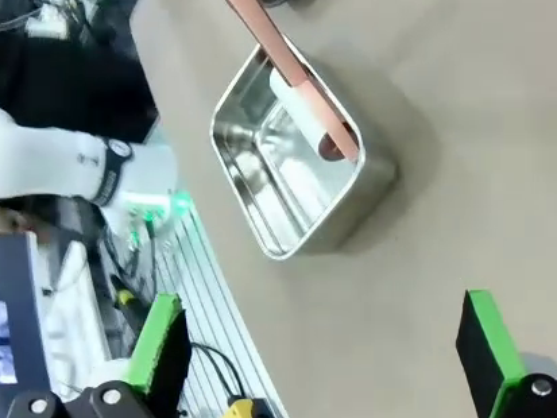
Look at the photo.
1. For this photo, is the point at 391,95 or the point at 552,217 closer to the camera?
The point at 552,217 is in front.
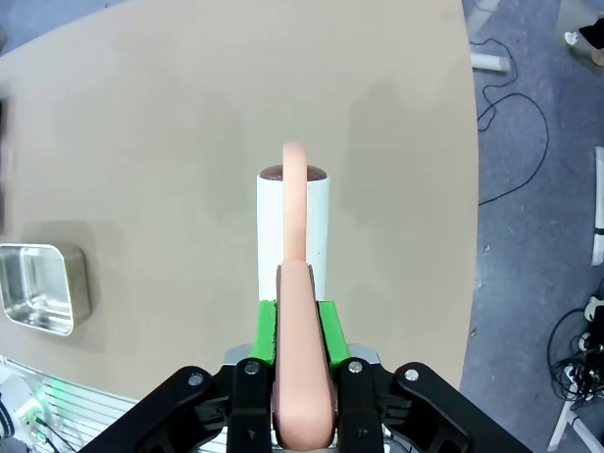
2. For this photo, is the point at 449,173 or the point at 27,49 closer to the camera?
The point at 449,173 is in front.
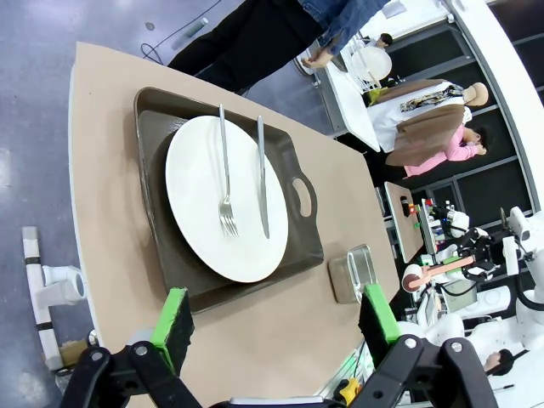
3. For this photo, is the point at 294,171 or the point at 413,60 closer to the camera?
The point at 294,171 is in front.
